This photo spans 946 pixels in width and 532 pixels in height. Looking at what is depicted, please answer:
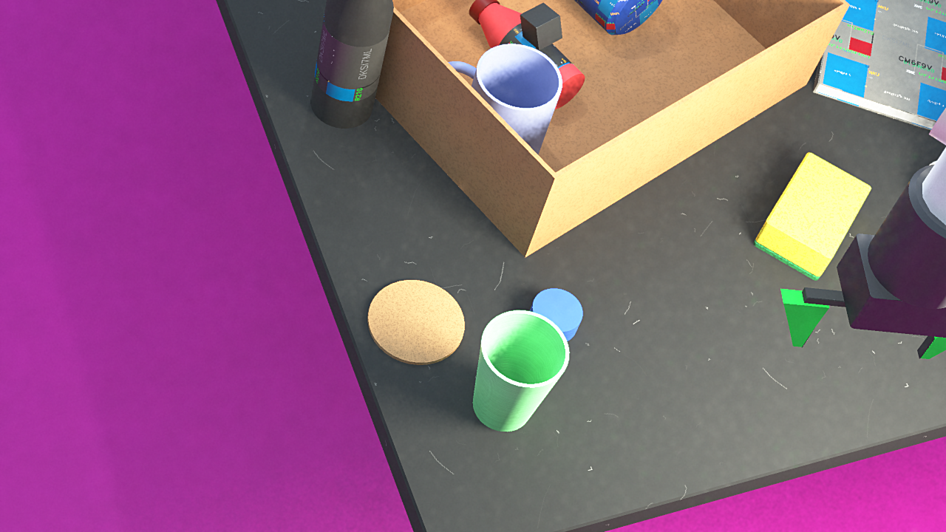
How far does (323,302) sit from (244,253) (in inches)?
5.13

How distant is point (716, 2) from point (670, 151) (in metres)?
0.255

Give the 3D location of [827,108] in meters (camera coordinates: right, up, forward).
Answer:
(0.366, 0.162, 1.633)

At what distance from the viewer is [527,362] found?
134.3 cm

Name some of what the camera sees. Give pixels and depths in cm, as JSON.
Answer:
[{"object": "coaster", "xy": [415, 322], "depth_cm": 138.5}, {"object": "cylinder", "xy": [559, 309], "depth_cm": 140.1}]

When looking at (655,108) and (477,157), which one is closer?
(477,157)

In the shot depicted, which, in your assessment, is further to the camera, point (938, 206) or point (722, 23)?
point (722, 23)

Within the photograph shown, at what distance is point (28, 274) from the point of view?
208.7 centimetres

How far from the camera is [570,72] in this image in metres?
1.527

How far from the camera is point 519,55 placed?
1.476 meters

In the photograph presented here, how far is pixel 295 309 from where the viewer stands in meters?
2.134

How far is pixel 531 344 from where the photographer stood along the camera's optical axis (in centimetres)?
132.7

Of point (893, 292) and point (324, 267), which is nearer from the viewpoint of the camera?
point (893, 292)

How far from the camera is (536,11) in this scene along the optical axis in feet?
4.997

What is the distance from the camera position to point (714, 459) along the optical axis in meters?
1.368

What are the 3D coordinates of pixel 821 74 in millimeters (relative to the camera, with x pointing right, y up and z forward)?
(361, 198, 1638)

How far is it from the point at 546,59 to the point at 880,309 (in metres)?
0.576

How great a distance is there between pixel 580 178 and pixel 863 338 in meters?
0.314
